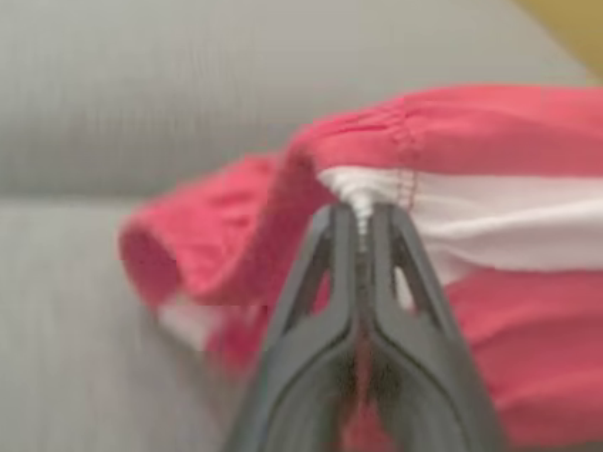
(1) For this image, determine the depth of the point at x=60, y=267. Round it.
Solution: 25 centimeters
(2) Judging by depth only, is the point at x=124, y=147 nearer to the viewer than the point at x=354, y=7? (Y/N)
Solution: Y
(3) From this vantage point, how far off is the point at x=22, y=61? Round it.
Solution: 42 centimeters
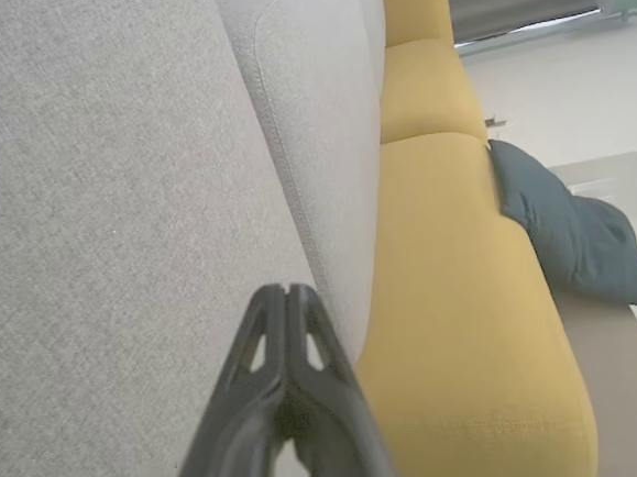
(4) For this image, determine the depth of the dark teal pillow at x=574, y=232. Round it.
Solution: 132 centimeters
(5) Judging by depth only, is the point at x=566, y=170 nearer to the viewer than the point at x=599, y=346? (Y/N)
Solution: N
(6) From this vantage point, how far off is the point at x=492, y=23? Round it.
Solution: 359 centimeters
